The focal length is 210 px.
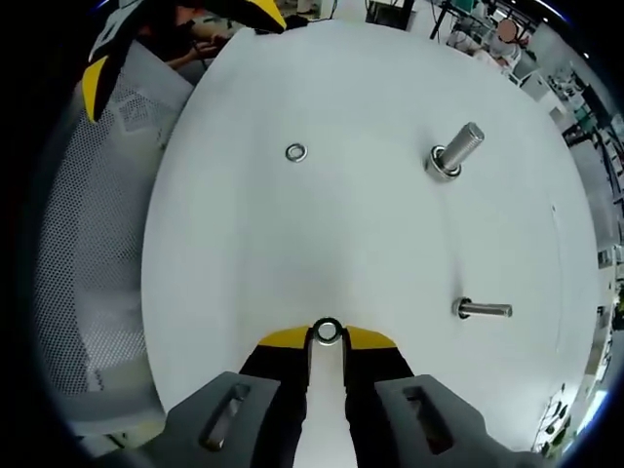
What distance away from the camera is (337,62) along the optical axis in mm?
208

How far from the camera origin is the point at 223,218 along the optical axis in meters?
0.153

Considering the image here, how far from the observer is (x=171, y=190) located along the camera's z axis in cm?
16.0

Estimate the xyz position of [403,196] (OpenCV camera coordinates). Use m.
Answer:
(0.070, -0.035, 0.161)

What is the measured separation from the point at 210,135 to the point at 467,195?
26.8cm

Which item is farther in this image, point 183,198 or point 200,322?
point 183,198

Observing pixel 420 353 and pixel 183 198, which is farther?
pixel 183 198

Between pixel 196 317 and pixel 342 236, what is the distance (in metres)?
0.133

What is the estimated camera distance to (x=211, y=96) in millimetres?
191

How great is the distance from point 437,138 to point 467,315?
0.178 meters

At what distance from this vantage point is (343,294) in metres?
0.142

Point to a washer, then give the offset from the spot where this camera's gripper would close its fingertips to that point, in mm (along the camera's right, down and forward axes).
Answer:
[328,331], offset (2, -2, -1)

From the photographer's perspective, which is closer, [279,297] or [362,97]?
[279,297]

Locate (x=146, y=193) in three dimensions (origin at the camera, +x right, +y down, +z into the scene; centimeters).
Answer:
(-18.8, -4.9, 16.4)

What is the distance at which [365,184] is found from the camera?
16.2 cm

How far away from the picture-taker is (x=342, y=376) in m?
0.128

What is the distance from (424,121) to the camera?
184 millimetres

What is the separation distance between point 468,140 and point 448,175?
0.042 m
